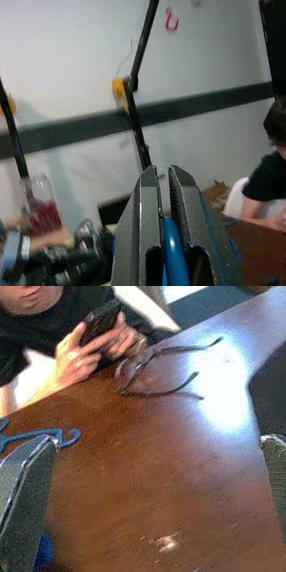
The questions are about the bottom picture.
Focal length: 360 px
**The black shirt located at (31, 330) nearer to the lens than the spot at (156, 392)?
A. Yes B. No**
B

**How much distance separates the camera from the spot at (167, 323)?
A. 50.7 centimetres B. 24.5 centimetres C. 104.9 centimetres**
C

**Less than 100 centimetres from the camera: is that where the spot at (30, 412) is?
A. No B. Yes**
B

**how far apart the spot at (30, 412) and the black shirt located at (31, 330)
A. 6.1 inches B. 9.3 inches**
B

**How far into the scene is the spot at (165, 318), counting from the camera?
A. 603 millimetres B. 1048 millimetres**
B

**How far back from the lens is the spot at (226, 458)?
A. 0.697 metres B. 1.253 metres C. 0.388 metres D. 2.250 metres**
C

